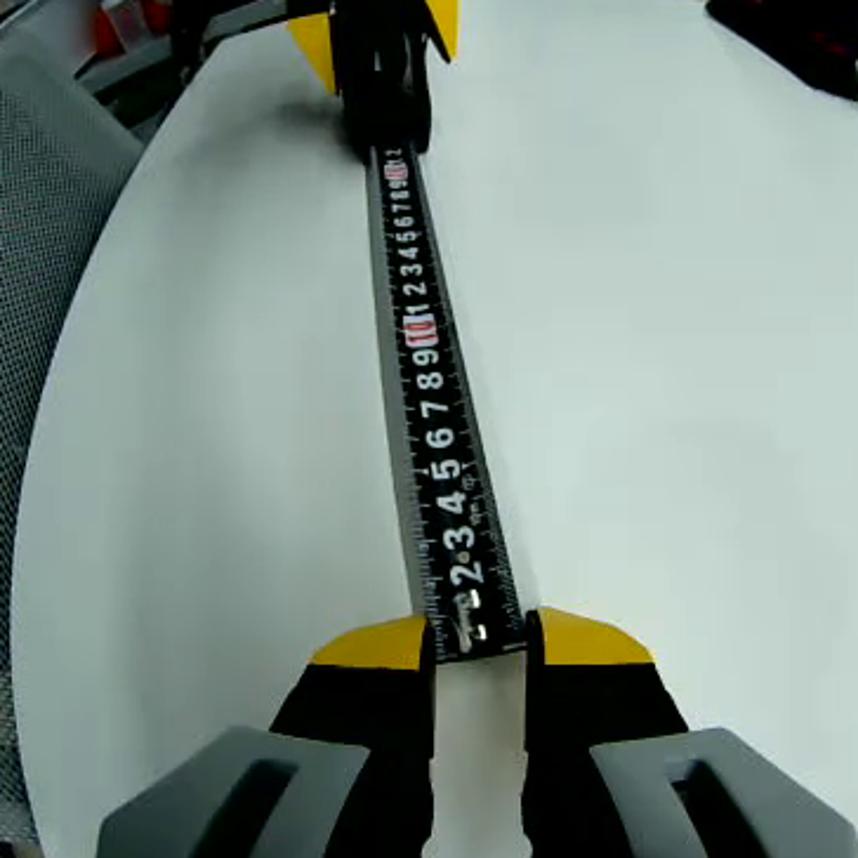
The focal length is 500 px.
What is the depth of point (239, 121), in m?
0.293
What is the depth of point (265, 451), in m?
0.156
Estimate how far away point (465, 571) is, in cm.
12.3
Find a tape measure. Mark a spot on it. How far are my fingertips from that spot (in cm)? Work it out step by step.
Where the fingertips would meet: at (496, 596), depth ~ 12.5 cm
Tape measure: at (446, 505), depth ~ 13.5 cm
Forward = object depth - fingertip depth = 13.5 - 12.5 = 1.0 cm
Right of the fingertips ~ -1.4 cm
Down from the fingertips ~ -2.4 cm
Distance = sqrt(forward**2 + right**2 + down**2) = sqrt(1.0**2 + (-1.4)**2 + (-2.4)**2) = 3.0 cm
